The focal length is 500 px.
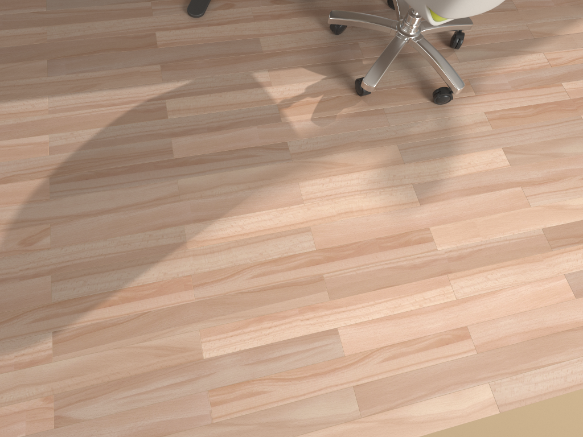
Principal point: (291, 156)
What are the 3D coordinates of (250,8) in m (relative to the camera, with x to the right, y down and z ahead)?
(-0.18, -0.64, 2.17)

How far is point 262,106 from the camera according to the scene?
6.34 feet

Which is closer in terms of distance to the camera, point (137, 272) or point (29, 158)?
point (137, 272)

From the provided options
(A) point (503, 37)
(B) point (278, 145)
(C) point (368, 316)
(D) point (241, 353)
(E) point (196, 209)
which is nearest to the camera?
(D) point (241, 353)

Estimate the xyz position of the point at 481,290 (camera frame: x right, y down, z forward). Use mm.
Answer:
(634, 448, 1674)

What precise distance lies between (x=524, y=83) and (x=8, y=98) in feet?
6.74

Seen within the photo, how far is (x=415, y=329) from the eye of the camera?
159 centimetres

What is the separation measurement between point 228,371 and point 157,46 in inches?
49.3

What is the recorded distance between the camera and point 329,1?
7.37ft

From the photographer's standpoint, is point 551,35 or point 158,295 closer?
point 158,295

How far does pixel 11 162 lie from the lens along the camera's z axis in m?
1.71

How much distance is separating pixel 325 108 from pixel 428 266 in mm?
703

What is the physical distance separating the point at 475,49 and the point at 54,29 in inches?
69.5

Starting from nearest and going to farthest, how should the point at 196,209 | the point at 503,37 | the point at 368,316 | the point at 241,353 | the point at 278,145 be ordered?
the point at 241,353 < the point at 368,316 < the point at 196,209 < the point at 278,145 < the point at 503,37

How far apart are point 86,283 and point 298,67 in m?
1.12

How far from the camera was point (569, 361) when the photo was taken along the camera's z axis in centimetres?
159

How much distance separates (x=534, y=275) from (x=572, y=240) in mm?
221

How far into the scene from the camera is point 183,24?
6.85 feet

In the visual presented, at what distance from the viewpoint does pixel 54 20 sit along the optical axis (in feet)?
6.63

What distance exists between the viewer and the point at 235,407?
1424mm

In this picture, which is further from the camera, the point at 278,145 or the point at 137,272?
the point at 278,145

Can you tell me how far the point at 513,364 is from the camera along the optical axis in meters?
1.57

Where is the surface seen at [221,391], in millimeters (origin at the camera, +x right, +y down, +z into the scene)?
(-202, 676, 1439)
